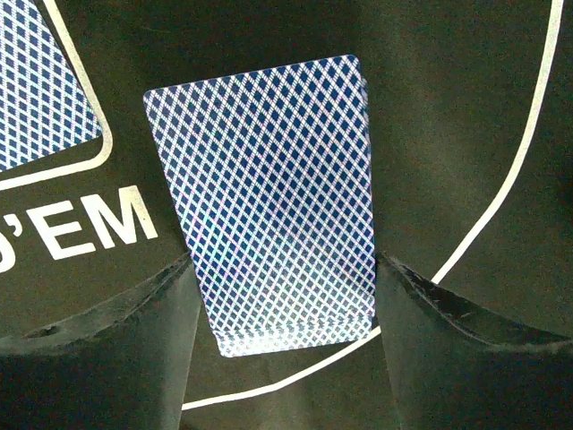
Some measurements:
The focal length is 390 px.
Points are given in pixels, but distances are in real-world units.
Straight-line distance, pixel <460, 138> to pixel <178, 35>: 0.102 meters.
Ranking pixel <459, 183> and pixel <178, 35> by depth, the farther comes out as pixel <459, 183>.
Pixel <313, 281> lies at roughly 0.135 meters from the camera.
